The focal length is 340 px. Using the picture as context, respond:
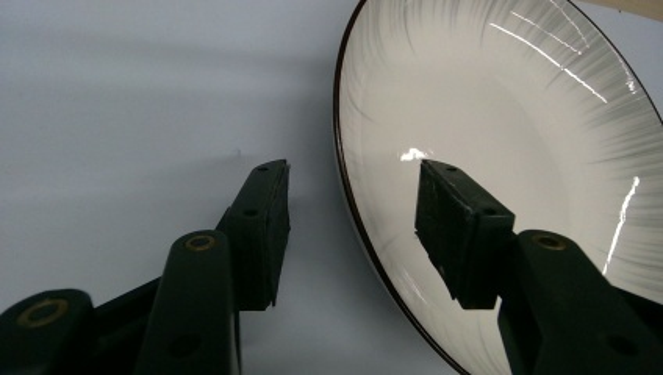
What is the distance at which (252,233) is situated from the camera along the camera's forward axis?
7.1 centimetres

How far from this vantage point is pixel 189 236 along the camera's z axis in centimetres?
7.0

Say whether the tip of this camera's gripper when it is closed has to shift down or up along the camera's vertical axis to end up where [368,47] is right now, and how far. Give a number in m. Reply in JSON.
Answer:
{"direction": "up", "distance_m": 0.054}

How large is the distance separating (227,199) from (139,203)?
0.083 feet

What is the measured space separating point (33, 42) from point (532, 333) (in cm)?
15.1

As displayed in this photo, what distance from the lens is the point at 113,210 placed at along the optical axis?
3.84 inches

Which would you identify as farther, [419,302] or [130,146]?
[419,302]

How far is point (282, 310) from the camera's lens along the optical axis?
0.354 ft

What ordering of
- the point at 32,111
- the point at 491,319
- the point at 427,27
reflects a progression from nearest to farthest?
1. the point at 32,111
2. the point at 491,319
3. the point at 427,27

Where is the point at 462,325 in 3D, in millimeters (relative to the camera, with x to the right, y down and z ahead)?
(50, 53, 129)

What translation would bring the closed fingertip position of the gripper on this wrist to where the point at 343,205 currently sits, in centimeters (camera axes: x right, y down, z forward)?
(-0.6, 0.5, 1.5)

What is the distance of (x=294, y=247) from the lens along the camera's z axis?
0.379ft

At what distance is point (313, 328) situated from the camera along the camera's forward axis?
0.110m

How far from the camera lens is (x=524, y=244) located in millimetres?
69

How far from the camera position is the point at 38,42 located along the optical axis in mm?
102

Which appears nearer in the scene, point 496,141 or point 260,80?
point 260,80

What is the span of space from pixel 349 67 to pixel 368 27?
0.021 m

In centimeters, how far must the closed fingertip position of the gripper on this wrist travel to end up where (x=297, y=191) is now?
2.4

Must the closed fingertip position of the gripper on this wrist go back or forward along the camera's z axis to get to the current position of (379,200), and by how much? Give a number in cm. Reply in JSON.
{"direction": "forward", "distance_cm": 1.9}

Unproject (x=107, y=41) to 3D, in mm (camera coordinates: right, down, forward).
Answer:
(-74, -48, 110)

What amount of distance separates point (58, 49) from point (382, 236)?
123 millimetres

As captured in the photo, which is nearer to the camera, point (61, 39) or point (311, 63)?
point (61, 39)

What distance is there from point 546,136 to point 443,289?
103 millimetres

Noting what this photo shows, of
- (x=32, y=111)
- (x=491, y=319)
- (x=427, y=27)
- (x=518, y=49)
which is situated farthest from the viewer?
(x=518, y=49)

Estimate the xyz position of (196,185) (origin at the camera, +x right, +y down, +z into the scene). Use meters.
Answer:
(-0.043, -0.001, 0.109)

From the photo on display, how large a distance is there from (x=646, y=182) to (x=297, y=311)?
180mm

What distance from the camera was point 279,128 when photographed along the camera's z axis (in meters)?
0.126
